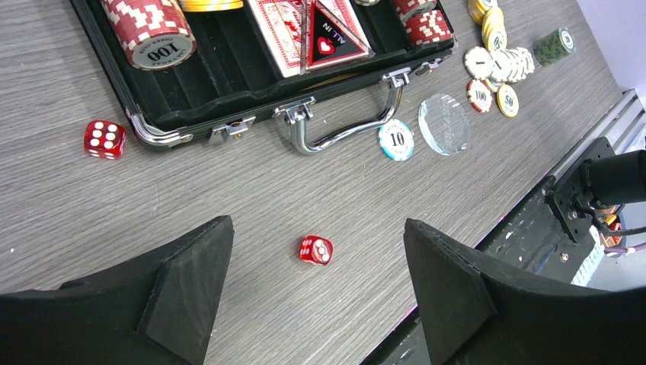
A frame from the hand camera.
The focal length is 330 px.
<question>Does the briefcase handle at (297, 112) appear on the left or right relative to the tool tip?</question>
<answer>Left</answer>
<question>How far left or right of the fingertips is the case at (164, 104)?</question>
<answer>9.6 centimeters left</answer>
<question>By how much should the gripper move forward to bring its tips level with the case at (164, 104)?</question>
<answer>~8.9 centimeters</answer>
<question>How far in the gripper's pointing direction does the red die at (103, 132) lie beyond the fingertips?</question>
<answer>~5.6 centimeters</answer>
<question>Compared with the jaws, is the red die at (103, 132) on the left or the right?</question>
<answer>Left</answer>
